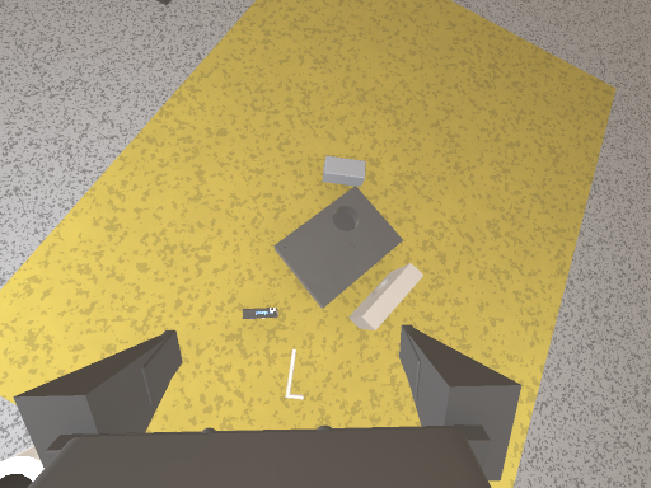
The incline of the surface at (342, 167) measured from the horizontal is 1 degree.
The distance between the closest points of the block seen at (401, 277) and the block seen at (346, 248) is 0.029 m.
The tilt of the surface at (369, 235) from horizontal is 0 degrees.
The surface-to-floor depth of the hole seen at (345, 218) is 0.029 m.
